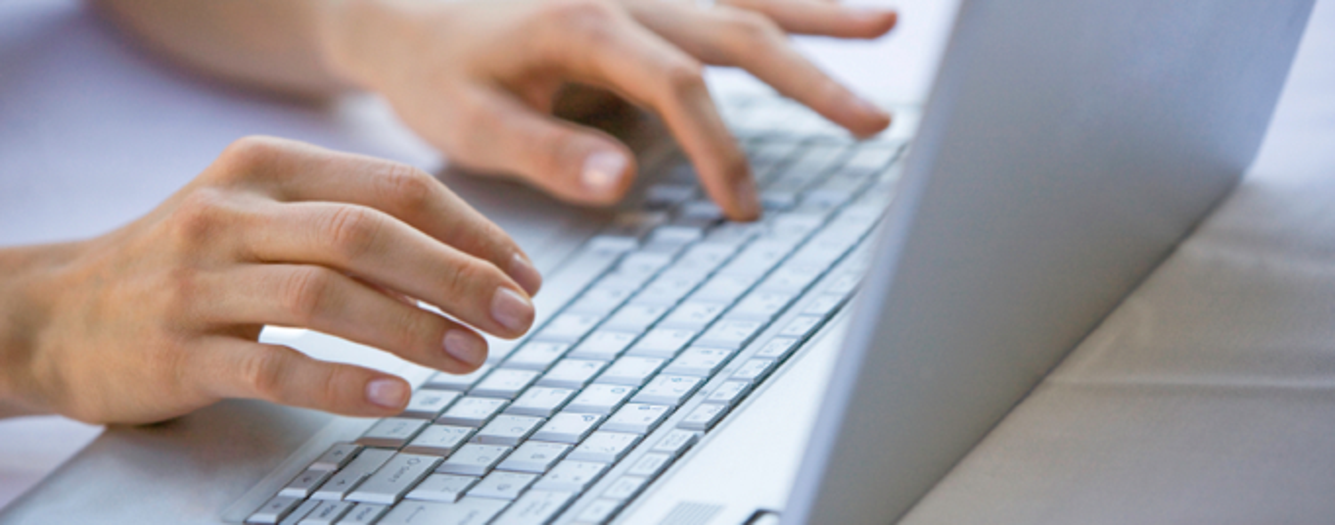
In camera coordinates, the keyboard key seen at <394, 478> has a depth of 15 inches.
